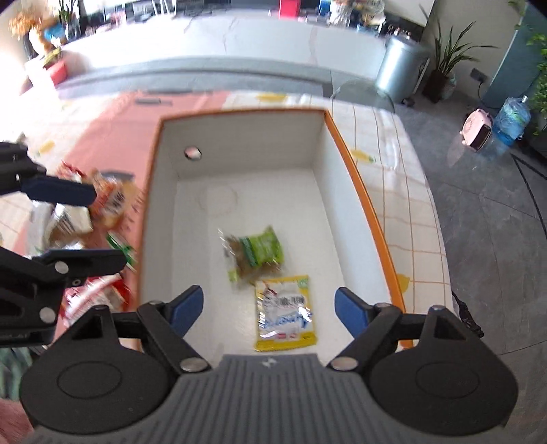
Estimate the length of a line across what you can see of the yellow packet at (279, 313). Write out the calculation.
Actual size: about 6.2 cm
Endpoints: (255, 315), (311, 311)
Size in the image = sqrt((311 - 255)^2 + (315 - 311)^2) = 56 px
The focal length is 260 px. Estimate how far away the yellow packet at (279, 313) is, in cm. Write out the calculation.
Depth = focal length * actual size / size in the image = 260 * 6.2 / 56 = 28.8 cm
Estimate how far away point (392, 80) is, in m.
1.178
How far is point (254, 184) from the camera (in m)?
0.361
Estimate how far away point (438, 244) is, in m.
0.338
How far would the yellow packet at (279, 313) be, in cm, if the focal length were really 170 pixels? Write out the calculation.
Depth = focal length * actual size / size in the image = 170 * 6.2 / 56 = 18.8 cm
